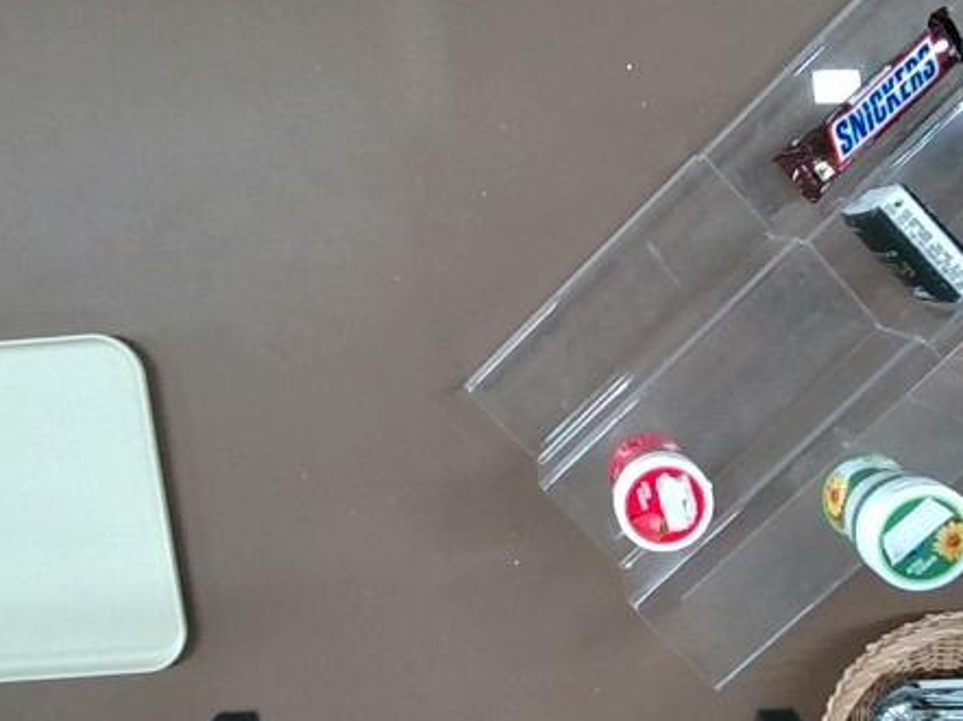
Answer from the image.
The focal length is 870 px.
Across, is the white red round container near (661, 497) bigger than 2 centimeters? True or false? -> true
